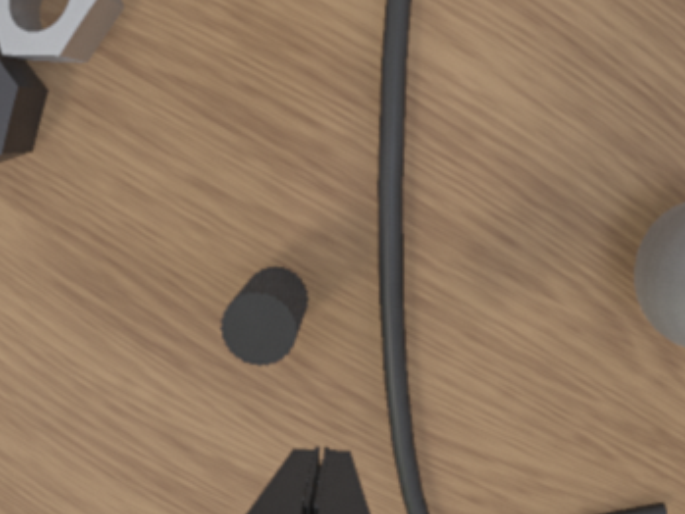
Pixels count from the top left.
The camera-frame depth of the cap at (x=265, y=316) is 13.0 cm.
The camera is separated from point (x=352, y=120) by 14.7 cm.
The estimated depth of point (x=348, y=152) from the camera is 14.9 cm.
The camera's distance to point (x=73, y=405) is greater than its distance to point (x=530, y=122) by 2.2 cm.
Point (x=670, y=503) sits 16.7 cm from the camera.
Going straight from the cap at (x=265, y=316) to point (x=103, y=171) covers 6.6 cm.
